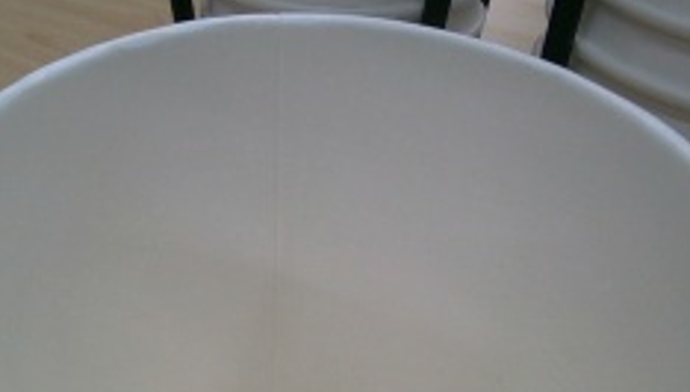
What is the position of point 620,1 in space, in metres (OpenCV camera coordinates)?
(0.059, -0.042, 0.147)

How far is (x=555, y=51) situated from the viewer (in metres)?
0.160

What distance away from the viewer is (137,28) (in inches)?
14.11

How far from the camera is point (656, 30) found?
144 mm

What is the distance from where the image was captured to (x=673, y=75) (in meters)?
0.145

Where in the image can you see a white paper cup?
(340,310)

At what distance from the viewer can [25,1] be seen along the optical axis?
382 mm

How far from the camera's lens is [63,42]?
33.8cm

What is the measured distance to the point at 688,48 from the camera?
14.1 centimetres

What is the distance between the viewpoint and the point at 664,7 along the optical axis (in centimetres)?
14.1

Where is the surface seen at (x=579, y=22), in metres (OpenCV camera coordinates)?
(0.053, -0.040, 0.156)
